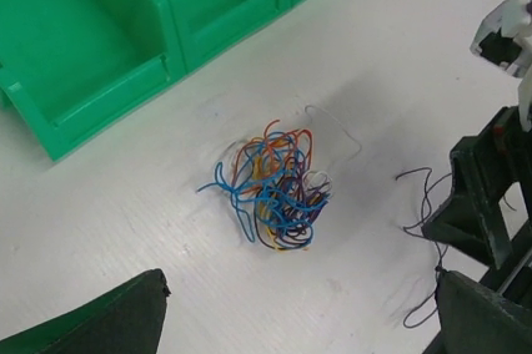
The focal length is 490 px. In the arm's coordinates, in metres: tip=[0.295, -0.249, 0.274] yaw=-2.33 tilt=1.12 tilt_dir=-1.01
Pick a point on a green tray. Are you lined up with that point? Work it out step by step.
Green tray: at (84, 14)
Spot straight below the gripper: (148, 297)
Offset right in the image ≈ -0.063 m
Offset up in the image ≈ 0.216 m
Image right, in the arm's axes = (cos(yaw), sin(yaw)) = (cos(-2.33), sin(-2.33)) = (-0.688, -0.725)
Image up, in the arm's axes = (-sin(yaw), cos(yaw)) = (0.725, -0.688)
Move = offset right × image right + offset up × image up = -0.063 × (-0.688, -0.725) + 0.216 × (0.725, -0.688) = (0.200, -0.103) m
New position = tip + move = (0.295, -0.249) + (0.200, -0.103) = (0.495, -0.352) m
Distance to move = √(0.200² + (-0.103)²) = 0.225 m
Lined up (within 0.02 m)? 0.225 ≥ 0.02, so no
